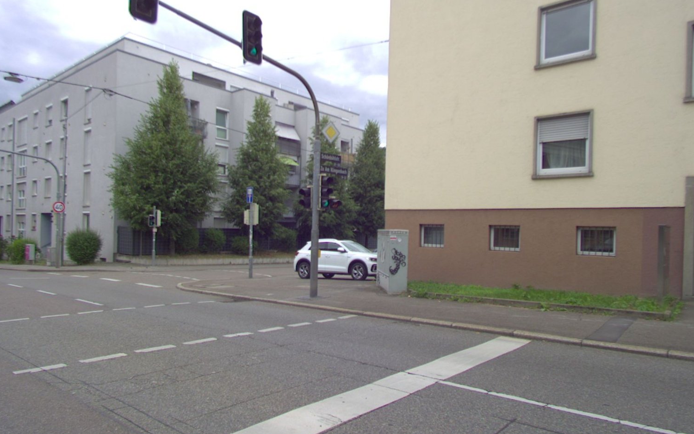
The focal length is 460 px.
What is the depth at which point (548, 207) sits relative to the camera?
12482mm

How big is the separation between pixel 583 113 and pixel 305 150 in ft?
100

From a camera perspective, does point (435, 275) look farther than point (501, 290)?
Yes

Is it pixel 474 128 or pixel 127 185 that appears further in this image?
pixel 127 185

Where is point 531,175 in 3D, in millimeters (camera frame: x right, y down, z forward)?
(4955, -1079, 12765)

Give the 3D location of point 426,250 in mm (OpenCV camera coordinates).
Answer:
(2481, 1014, 14683)

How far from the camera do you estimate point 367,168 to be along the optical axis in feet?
135

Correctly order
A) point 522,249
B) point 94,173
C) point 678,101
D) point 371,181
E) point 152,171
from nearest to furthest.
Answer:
point 678,101
point 522,249
point 152,171
point 94,173
point 371,181

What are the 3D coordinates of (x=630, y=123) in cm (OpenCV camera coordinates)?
(672, -215, 1138)

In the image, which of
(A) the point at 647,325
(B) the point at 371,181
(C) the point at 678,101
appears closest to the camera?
(A) the point at 647,325

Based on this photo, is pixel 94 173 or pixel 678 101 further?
pixel 94 173

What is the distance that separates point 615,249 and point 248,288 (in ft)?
32.6

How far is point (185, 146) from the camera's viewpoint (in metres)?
27.2

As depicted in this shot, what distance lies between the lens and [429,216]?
14650 mm

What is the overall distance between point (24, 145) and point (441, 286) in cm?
4170

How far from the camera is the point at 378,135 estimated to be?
4232cm

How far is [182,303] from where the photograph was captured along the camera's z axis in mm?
11302

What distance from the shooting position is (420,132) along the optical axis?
14917 mm

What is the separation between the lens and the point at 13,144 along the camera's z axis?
41.3 meters

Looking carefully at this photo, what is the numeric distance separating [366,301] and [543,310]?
3.79 metres

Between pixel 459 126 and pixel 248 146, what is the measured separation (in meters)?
20.8

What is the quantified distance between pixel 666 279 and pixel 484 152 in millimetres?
5330

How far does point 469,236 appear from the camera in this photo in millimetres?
13792
